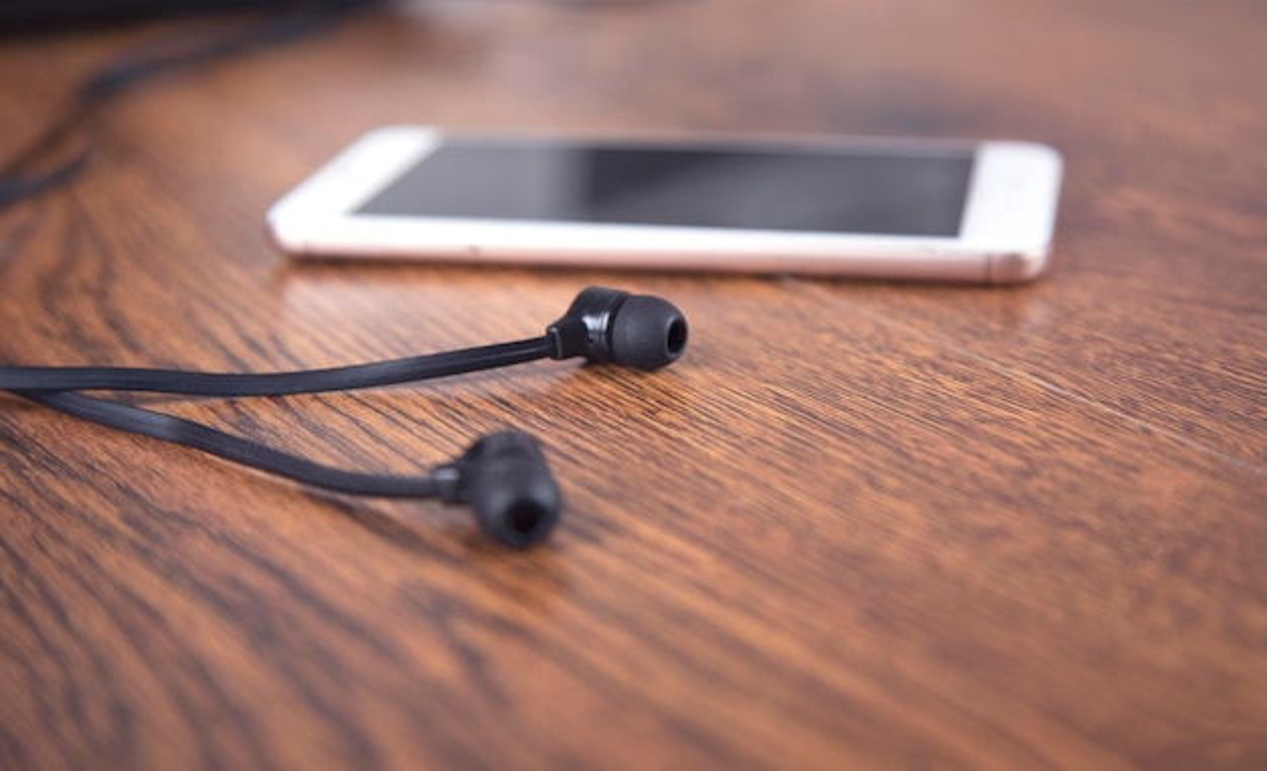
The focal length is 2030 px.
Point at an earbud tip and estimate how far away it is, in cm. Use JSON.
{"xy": [648, 332], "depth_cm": 29.8}
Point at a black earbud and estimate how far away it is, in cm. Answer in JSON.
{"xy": [620, 330], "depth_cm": 30.0}
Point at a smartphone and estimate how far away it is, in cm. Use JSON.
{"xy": [687, 207], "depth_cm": 34.4}
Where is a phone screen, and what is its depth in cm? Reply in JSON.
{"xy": [687, 189], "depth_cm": 35.2}
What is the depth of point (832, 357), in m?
0.31
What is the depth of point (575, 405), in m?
0.30
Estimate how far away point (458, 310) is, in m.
0.33
